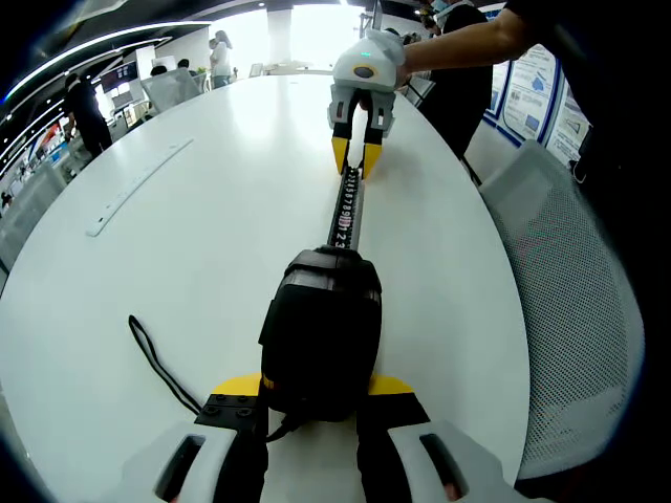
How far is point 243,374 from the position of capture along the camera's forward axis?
13.4cm

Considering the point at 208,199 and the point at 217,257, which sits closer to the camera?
the point at 217,257

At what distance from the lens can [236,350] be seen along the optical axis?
14.4 centimetres

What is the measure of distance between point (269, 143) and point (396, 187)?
0.228 metres

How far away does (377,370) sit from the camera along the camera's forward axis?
0.142 meters

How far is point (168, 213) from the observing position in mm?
224

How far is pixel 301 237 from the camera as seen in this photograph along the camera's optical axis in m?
0.209

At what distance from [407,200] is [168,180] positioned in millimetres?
354

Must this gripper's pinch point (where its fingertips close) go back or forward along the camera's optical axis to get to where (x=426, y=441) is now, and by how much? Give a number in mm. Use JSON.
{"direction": "back", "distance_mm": 68}

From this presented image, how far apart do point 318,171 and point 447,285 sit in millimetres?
214

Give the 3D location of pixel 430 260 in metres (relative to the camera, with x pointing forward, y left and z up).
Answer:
(0.202, -0.105, 0.005)

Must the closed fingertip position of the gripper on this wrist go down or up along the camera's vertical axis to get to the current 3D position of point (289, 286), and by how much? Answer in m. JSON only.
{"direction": "up", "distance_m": 0.051}

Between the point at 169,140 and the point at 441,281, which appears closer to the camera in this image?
the point at 441,281

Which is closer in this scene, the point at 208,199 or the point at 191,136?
the point at 208,199

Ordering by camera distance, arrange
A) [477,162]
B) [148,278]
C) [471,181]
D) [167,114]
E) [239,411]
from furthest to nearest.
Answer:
[477,162], [167,114], [471,181], [148,278], [239,411]

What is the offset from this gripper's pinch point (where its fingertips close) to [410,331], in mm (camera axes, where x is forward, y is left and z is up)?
(44, -64, 7)

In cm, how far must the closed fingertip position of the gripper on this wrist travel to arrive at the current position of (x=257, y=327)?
6.7

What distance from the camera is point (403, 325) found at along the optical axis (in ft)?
0.533

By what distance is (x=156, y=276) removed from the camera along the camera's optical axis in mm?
173

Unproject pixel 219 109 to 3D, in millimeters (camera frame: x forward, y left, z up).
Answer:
(524, 333, 499)

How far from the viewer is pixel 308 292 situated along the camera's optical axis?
0.245 ft

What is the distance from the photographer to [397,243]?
0.697 feet

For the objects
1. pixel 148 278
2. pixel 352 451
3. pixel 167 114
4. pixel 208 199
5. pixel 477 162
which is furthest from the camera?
pixel 477 162

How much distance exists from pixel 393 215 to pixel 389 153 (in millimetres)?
173

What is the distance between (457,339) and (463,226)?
0.503 feet

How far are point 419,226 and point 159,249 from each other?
287mm

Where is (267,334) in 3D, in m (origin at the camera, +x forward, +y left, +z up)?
(0.073, 0.019, -0.024)
